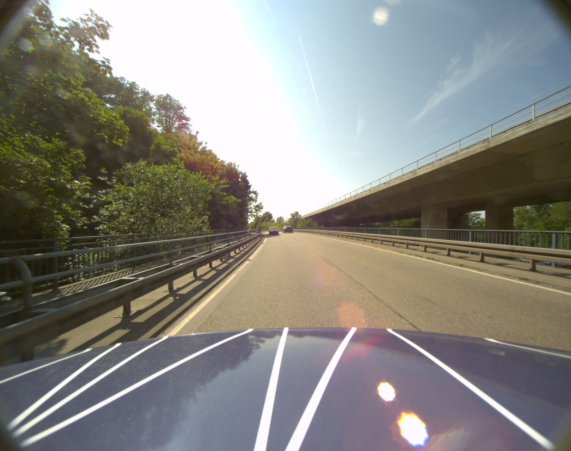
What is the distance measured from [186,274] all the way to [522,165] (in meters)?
25.0

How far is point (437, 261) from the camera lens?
7.78 m

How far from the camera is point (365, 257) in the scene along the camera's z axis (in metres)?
9.88

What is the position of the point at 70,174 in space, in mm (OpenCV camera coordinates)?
(-6860, -1683, 6374)

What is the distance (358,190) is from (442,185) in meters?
13.3

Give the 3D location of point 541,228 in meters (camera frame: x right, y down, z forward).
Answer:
(77.67, 0.25, 61.12)

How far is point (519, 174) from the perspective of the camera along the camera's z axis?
16.6 metres

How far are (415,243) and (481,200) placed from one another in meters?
24.7

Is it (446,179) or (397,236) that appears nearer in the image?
(397,236)

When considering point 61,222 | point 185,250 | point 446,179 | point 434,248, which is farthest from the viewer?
point 446,179

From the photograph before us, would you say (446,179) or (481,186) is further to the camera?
(446,179)

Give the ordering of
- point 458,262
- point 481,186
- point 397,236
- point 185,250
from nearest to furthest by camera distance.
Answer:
point 458,262 < point 185,250 < point 397,236 < point 481,186

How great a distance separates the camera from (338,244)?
16815 millimetres

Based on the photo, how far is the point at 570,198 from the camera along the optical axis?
28.3 metres

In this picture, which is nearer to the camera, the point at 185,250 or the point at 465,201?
the point at 185,250

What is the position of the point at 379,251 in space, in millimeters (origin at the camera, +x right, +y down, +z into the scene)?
(5342, 1366, 11588)

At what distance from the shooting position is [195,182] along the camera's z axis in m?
13.6

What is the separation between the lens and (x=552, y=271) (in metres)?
5.57

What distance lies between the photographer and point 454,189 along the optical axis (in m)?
22.2

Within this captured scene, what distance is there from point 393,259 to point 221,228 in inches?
925

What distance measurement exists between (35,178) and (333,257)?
10.1 metres

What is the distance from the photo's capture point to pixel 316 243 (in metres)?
18.6

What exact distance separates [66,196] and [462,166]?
84.6ft
